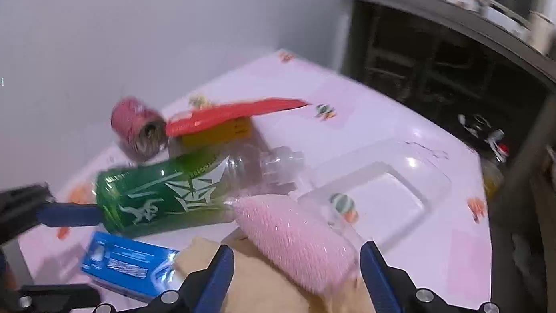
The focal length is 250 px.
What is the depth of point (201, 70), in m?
0.480
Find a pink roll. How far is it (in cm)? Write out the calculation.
Position in the image: (294, 243)
Opposite edges: (244, 197), (344, 281)
Span in the image = √((344 - 244)² + (281 - 197)²) = 131 px
True span ≈ 9.7 cm
Distance = focal length · true span / span in the image = 250 · 9.7 / 131 = 18.5 cm
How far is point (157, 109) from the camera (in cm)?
42.4
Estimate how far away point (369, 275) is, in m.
0.101
